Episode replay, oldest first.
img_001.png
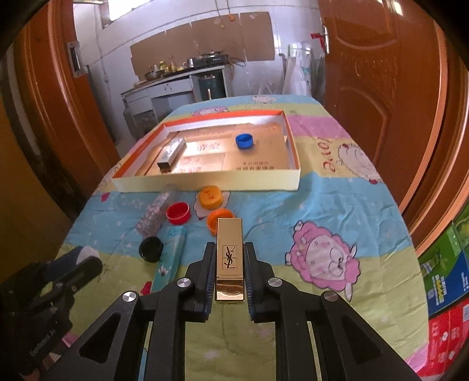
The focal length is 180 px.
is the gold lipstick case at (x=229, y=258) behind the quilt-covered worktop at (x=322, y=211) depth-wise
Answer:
No
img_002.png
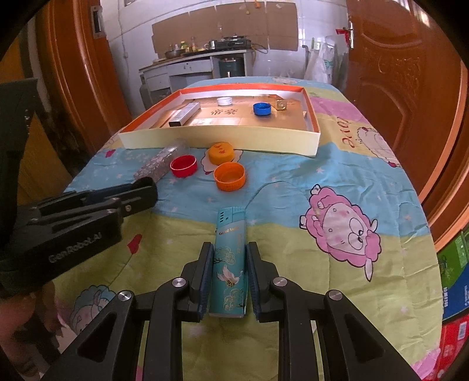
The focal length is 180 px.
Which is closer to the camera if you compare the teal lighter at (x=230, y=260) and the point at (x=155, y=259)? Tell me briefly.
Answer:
That's the teal lighter at (x=230, y=260).
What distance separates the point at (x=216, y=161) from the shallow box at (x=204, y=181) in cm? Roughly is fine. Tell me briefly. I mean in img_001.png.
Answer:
Approximately 7 centimetres.
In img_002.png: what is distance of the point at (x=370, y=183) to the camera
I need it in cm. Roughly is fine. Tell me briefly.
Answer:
Around 16 centimetres.
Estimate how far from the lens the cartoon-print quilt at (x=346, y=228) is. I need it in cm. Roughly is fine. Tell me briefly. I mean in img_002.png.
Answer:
Somewhere near 13 centimetres.
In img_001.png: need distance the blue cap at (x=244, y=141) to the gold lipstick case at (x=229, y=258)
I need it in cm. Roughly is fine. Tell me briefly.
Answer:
Somewhere around 23 centimetres.
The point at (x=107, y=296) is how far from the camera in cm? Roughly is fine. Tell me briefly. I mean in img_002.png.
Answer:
11 centimetres from the camera.
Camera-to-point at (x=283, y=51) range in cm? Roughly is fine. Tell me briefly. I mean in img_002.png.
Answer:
Its depth is about 143 centimetres.
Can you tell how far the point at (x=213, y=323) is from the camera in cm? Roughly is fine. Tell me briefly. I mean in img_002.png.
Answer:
I'd estimate 10 centimetres.
